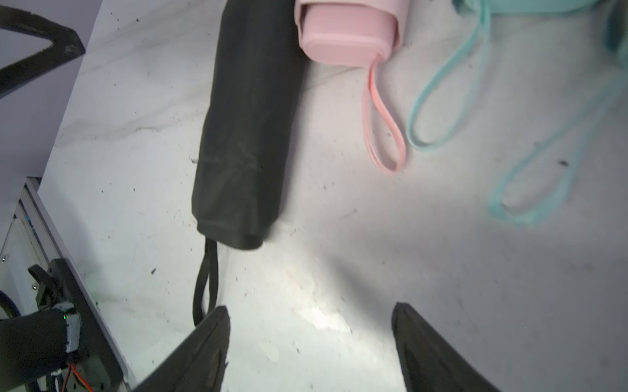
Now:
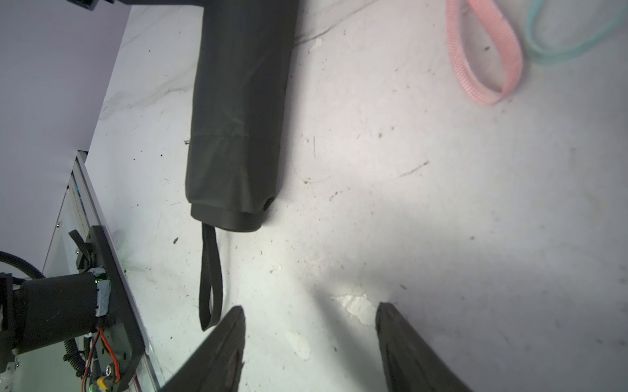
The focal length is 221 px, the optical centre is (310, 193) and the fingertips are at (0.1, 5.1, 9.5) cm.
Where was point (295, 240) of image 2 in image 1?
[265, 267]
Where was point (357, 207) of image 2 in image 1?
[310, 241]
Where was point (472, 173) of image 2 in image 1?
[383, 219]
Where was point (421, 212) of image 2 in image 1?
[353, 246]
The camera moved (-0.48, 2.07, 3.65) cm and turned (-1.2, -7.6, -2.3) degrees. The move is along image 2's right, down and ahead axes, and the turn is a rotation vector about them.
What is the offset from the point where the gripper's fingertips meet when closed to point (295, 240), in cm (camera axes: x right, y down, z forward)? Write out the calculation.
In image 1: (265, 267)
Lens distortion: small, but non-square pixels can throw off triangulation
Depth ~ 12.6 cm
Right of the camera ~ -0.8 cm
Down from the camera ~ 2.5 cm
From the fingertips = (right, down, depth) - fingertips = (-0.8, 2.5, 12.6) - (0.1, 5.1, 9.5) = (-0.9, -2.6, 3.1) cm
Between the fingers? no
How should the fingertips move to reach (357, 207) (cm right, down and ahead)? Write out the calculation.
In image 1: (310, 241)
Lens distortion: small, but non-square pixels can throw off triangulation
Depth ~ 10.9 cm
Right of the camera = (x - centre x) * depth / focal length = (357 - 310) * 10.9 / 221 = 2.3 cm
Down from the camera = (y - centre y) * depth / focal length = (207 - 193) * 10.9 / 221 = 0.7 cm
From the fingertips = (right, down, depth) - fingertips = (2.3, 0.7, 10.9) - (0.1, 5.1, 9.5) = (2.2, -4.4, 1.4) cm
Between the fingers? no
